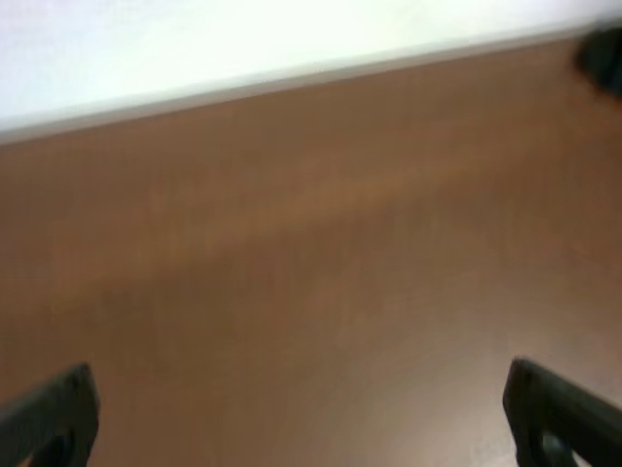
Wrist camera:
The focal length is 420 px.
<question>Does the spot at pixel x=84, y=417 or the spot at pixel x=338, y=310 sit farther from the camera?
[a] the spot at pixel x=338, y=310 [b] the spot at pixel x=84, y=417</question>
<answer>a</answer>
